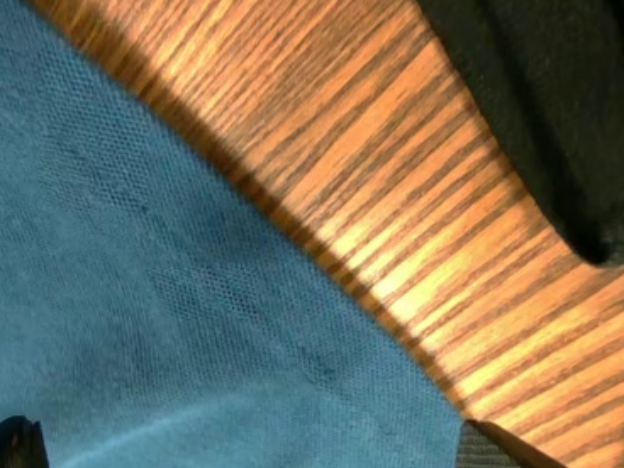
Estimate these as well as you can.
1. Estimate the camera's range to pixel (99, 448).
approx. 15.1 cm
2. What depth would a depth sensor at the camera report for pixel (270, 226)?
approx. 11.4 cm
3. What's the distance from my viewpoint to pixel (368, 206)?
approx. 11.0 cm
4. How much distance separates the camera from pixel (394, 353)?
approx. 12.5 cm
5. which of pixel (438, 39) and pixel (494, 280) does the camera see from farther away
pixel (494, 280)
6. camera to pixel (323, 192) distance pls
approx. 11.0 cm
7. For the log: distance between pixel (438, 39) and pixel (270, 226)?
approx. 4.7 cm
